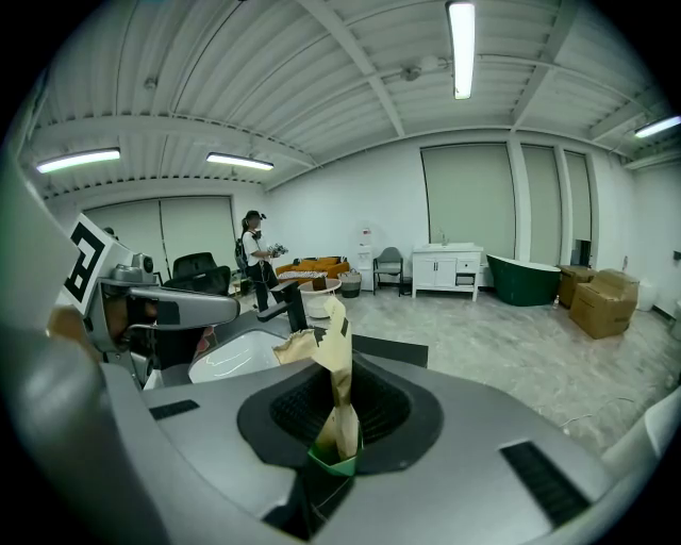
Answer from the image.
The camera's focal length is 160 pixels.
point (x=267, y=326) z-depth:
64.2 centimeters.
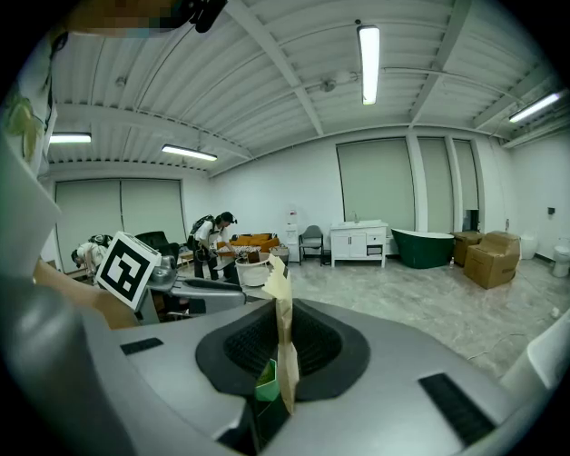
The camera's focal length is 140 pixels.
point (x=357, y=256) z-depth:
250.3 centimeters.
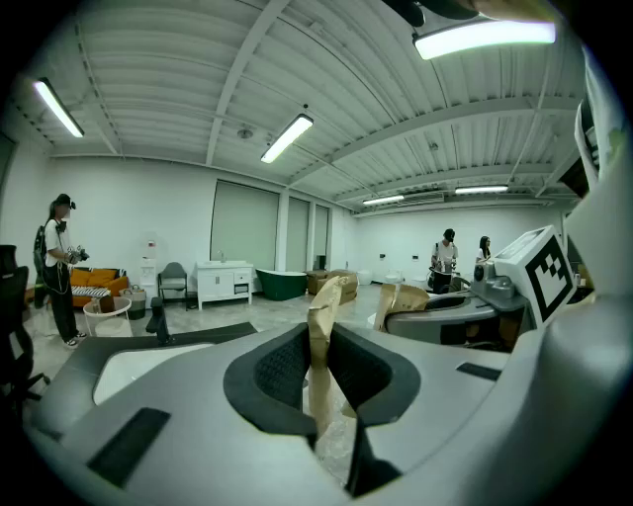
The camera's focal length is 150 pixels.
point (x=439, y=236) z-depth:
408.1 centimeters.
